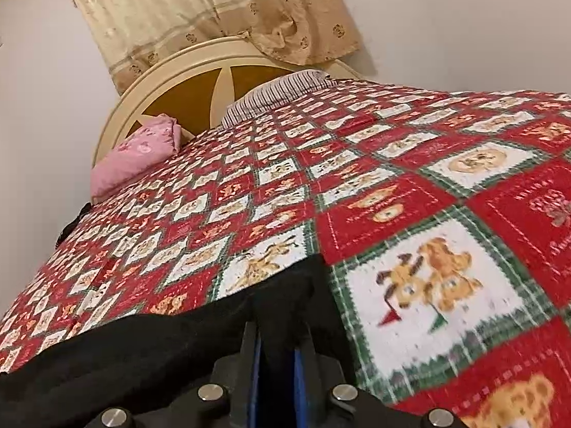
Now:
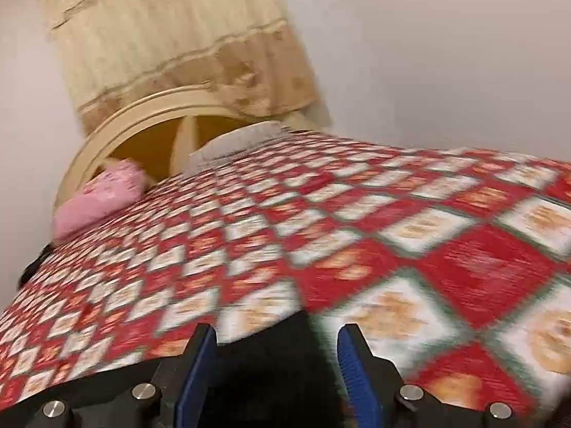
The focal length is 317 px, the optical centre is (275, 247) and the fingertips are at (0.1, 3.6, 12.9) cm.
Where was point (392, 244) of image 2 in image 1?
[439, 180]
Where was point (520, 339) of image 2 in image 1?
out of view
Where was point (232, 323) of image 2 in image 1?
[237, 276]
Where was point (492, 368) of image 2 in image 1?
out of view
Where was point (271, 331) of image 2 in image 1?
[265, 285]
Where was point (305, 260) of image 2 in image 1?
[334, 200]
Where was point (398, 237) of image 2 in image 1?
[447, 172]
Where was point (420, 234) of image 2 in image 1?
[474, 168]
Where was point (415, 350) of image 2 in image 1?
[468, 332]
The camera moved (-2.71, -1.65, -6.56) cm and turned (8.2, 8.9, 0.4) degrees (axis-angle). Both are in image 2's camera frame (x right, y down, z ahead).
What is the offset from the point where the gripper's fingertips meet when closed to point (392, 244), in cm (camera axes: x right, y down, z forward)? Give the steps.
Same point in image 1: (439, 180)
Lens distortion: too large to triangulate
Depth by eye ≈ 29.4 cm
Right of the camera ≈ 11.5 cm
Down from the camera ≈ -0.3 cm
Offset = (right, down, depth) − fingertips = (11.5, -0.3, 29.4) − (0.1, 3.6, 12.9) = (11.4, -3.9, 16.5) cm
Between the fingers? no
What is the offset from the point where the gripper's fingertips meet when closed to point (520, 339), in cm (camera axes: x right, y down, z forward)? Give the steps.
Same point in image 1: out of view, so can't triangulate
Depth by eye ≈ 14.3 cm
Right of the camera ≈ 14.9 cm
Down from the camera ≈ 5.6 cm
Offset = (right, down, depth) − fingertips = (14.9, 5.6, 14.3) − (0.1, 3.6, 12.9) = (14.8, 2.0, 1.4) cm
Between the fingers? no
